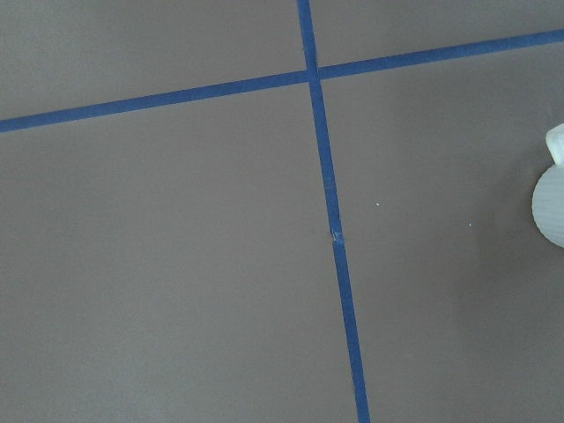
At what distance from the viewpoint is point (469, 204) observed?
0.343 meters

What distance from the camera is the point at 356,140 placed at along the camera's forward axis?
1.118 feet

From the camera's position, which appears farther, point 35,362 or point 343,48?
point 35,362

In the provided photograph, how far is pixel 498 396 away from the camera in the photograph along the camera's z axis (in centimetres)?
35.4

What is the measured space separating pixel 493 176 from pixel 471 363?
0.528 ft

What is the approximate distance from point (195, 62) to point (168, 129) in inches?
2.33

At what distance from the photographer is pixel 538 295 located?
34.7 centimetres

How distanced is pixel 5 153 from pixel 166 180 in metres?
0.139

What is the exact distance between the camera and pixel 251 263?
350 millimetres

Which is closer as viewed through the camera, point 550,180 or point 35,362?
point 550,180

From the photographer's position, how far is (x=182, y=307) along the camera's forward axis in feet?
1.159

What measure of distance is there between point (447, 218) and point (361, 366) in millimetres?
145

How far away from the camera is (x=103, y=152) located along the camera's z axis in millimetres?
345

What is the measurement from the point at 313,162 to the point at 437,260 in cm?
13.4

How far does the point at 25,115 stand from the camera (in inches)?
13.55

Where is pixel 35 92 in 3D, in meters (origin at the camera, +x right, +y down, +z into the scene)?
(-0.207, -0.102, 0.343)

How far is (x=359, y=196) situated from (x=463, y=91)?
0.396ft

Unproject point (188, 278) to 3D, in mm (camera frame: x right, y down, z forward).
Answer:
(-81, 56, 351)

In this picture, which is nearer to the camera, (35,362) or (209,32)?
(209,32)

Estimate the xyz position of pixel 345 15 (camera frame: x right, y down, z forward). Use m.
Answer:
(0.052, -0.162, 0.334)

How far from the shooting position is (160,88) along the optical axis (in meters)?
0.340
